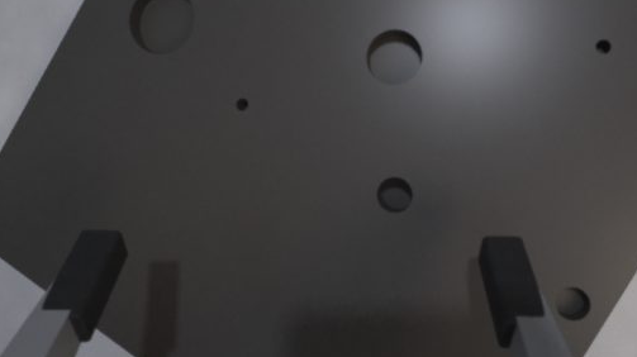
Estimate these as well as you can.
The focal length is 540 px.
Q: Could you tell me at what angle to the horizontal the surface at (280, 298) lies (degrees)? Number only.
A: 0
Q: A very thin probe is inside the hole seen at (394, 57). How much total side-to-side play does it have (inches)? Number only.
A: 0.7
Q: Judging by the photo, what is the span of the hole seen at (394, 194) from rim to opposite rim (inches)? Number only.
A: 0.4
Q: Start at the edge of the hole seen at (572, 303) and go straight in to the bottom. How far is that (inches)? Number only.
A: 0.3
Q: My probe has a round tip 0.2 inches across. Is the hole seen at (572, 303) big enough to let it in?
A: Yes.
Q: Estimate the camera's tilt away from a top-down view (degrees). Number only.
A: 13
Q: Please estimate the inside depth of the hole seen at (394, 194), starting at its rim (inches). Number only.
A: 0.5
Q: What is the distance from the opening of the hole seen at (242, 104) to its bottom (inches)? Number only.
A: 0.3
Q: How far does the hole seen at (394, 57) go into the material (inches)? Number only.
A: 0.4
